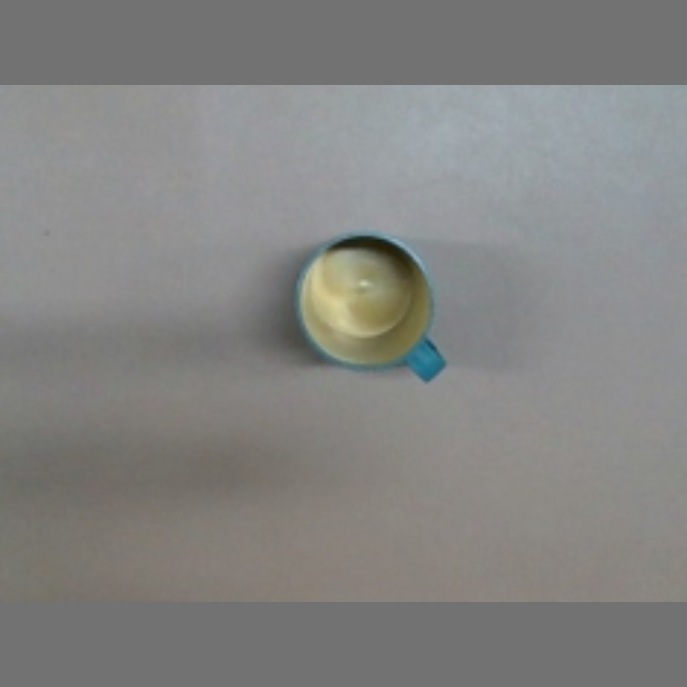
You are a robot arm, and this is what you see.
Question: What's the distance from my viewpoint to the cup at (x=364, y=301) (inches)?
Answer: roughly 22.6 inches

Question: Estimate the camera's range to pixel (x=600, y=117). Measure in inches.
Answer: roughly 21.9 inches

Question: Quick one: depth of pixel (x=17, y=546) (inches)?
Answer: roughly 24.1 inches

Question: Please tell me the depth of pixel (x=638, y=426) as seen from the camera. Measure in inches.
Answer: roughly 23.3 inches

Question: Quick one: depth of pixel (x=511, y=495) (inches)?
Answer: roughly 23.7 inches

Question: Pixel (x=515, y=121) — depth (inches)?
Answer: roughly 21.9 inches

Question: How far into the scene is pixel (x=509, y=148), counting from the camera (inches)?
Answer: roughly 22.0 inches

